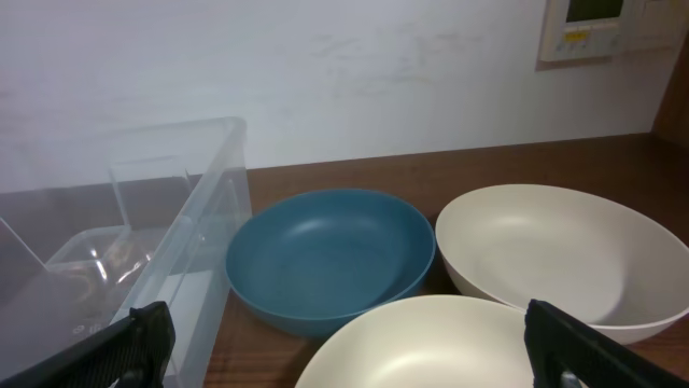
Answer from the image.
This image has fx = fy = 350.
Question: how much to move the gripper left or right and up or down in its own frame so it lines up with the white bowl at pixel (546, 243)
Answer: 22.1 cm to the right and 13.5 cm down.

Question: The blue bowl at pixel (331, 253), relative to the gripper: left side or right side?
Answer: Left.

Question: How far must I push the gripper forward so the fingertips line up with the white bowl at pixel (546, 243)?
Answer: Approximately 25.1 cm.

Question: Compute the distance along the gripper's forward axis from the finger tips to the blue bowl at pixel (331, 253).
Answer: Approximately 25.7 cm.

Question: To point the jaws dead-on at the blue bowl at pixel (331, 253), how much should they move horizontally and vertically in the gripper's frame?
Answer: 1.3 cm to the left and 15.4 cm down.

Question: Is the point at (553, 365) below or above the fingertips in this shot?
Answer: Below.

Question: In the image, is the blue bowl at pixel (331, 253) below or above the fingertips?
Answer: Above.

